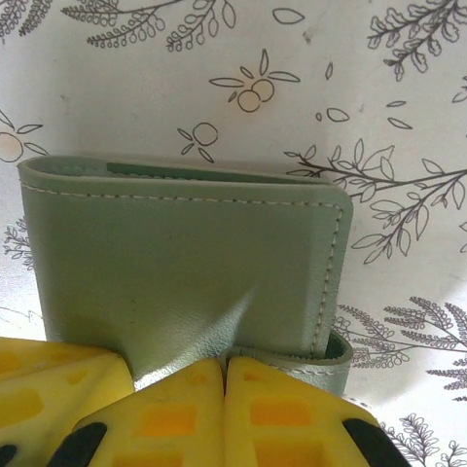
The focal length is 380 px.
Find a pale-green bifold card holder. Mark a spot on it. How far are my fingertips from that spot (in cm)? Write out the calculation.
Where the fingertips would meet: pixel (223, 377), depth ≈ 9.3 cm
Pale-green bifold card holder: pixel (169, 267), depth ≈ 8.5 cm
Ahead = object depth - fingertip depth = 8.5 - 9.3 = -0.8 cm
Right of the fingertips ≈ -1.2 cm
Down from the fingertips ≈ -2.8 cm
Total distance = √(ahead² + right² + down²) = √((-0.8)² + (-1.2)² + (-2.8)²) = 3.1 cm
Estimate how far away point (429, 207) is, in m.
0.092
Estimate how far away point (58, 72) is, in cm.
8.9
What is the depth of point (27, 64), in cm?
8.9
